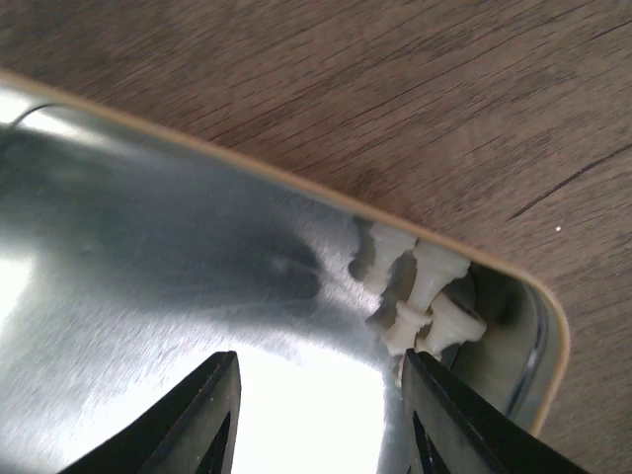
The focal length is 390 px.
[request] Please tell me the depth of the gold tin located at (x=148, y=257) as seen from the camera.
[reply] 14.4 centimetres
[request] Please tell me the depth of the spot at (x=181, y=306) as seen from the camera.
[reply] 14.6 centimetres
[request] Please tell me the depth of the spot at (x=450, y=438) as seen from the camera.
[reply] 6.7 centimetres
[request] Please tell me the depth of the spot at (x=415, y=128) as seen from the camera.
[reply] 14.1 centimetres
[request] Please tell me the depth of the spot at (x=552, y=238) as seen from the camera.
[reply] 14.4 centimetres
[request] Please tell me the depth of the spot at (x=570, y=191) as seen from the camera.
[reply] 14.3 centimetres
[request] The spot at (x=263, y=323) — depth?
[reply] 14.6 centimetres
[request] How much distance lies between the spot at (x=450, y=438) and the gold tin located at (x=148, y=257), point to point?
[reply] 11.9 centimetres
